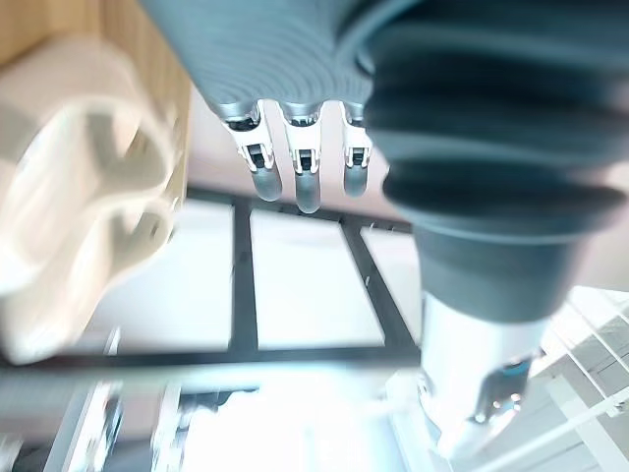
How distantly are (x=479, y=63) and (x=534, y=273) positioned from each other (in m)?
0.041

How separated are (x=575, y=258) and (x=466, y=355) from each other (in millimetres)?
36

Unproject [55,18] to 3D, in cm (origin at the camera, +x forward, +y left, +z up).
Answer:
(16.7, 15.8, 13.2)

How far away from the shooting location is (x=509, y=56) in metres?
0.046

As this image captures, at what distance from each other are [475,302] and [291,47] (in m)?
0.071

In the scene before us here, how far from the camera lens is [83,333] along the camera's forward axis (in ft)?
0.645

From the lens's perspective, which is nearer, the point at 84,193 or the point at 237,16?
the point at 237,16

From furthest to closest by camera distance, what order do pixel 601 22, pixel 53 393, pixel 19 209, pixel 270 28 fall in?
pixel 53 393 → pixel 19 209 → pixel 270 28 → pixel 601 22

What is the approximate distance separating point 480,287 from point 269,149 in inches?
4.30

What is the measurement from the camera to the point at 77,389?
18.0 cm

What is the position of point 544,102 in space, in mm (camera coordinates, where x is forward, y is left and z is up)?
(47, -35, 23)

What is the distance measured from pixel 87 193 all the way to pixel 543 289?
9.18 inches

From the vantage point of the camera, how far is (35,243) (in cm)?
14.9

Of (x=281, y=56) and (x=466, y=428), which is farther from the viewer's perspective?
(x=466, y=428)

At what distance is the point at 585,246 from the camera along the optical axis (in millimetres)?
60

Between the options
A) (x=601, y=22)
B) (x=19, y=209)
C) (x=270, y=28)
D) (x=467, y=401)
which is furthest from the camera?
(x=19, y=209)

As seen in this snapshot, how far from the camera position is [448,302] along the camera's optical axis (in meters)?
0.073

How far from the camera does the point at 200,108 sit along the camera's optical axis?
35.9 centimetres

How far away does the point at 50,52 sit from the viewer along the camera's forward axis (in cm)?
15.9

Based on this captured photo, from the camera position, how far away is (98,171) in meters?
0.191

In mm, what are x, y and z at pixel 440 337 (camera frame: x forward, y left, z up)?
(83, -32, -26)

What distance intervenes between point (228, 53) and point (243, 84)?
12 mm

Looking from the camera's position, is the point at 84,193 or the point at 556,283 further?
the point at 84,193
